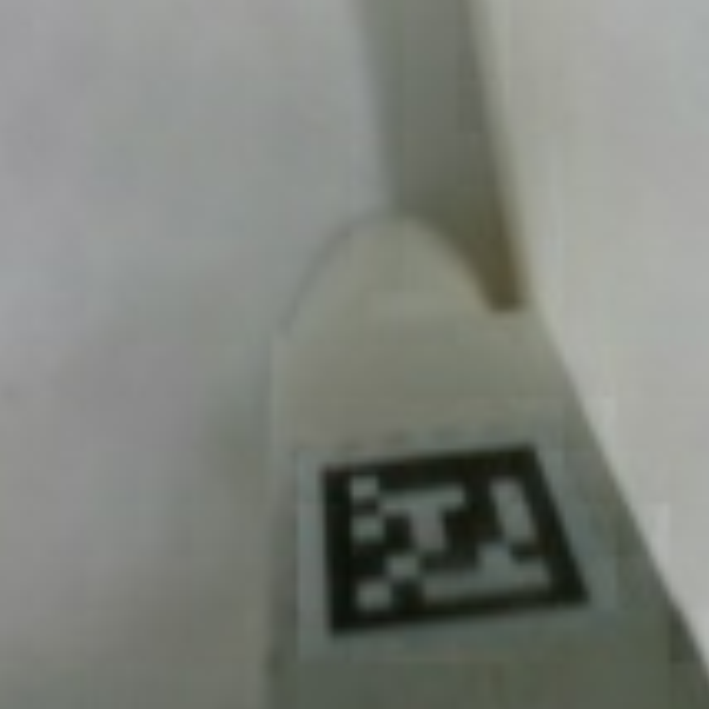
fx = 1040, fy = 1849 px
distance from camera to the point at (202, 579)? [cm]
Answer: 15.2 cm
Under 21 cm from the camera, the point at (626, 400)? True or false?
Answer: true
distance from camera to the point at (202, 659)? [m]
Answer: 0.154 m
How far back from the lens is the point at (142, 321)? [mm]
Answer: 146 mm
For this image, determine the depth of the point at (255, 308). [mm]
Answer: 146 mm
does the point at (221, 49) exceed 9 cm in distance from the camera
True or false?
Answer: true
